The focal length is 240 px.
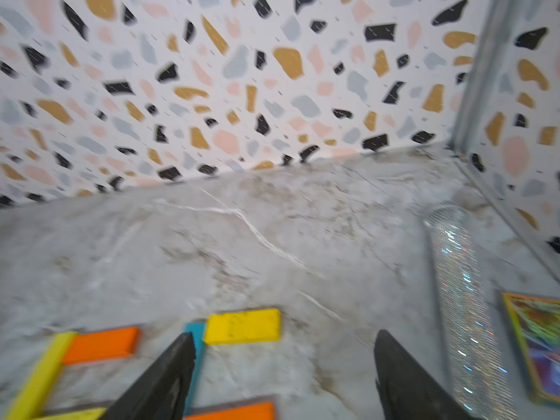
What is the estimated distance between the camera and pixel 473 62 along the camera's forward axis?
1.303 feet

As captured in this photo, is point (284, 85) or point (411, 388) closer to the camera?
point (411, 388)

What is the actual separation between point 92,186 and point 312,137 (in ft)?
1.974

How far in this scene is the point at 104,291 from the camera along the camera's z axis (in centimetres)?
37.7

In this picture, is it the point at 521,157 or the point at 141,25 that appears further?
the point at 141,25

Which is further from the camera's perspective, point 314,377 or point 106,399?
point 106,399

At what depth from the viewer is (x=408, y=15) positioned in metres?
0.366

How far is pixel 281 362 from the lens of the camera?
0.853 feet

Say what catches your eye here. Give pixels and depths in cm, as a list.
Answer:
- glittery tube (463,291): 23.7 cm
- yellow top block (242,326): 28.1 cm

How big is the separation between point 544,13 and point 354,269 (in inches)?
16.25

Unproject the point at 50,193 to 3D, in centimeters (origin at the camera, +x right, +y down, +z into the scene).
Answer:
(-64.4, -4.5, 67.3)

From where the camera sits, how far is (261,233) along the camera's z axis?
1.304 ft

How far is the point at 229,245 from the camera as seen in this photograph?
1.297 feet

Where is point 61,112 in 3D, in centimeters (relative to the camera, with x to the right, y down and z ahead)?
(-47.3, -19.7, 51.8)

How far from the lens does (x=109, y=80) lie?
46.8cm

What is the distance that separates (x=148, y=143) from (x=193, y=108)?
0.147 meters

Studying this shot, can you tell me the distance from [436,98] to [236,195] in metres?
0.423

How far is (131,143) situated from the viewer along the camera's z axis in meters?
0.555
